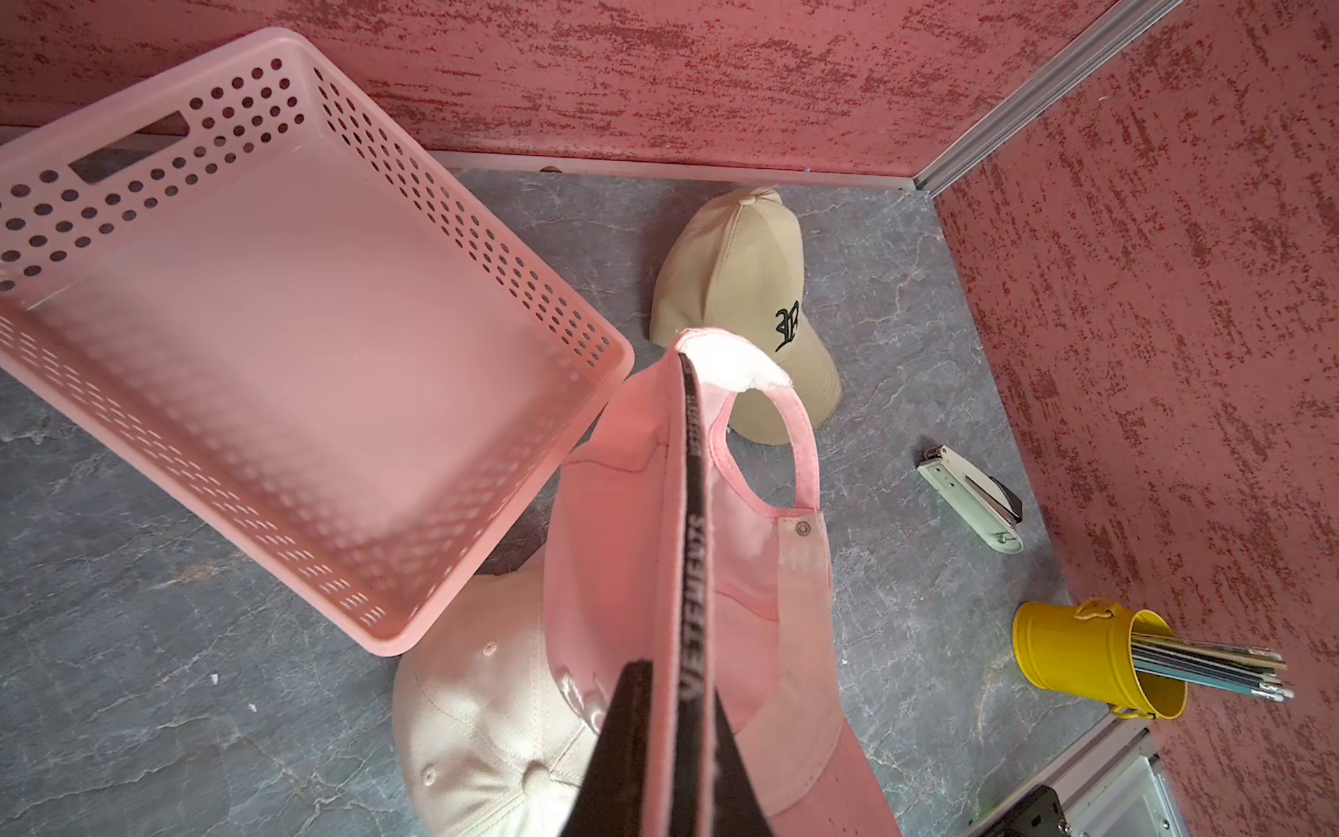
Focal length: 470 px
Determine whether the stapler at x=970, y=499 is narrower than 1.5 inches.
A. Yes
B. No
B. No
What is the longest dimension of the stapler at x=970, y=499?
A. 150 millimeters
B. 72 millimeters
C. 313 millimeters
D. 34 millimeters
A. 150 millimeters
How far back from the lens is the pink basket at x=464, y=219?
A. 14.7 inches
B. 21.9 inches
A. 14.7 inches
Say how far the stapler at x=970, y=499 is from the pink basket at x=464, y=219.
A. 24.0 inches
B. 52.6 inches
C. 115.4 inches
A. 24.0 inches
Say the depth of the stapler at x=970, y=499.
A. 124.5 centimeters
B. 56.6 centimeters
B. 56.6 centimeters
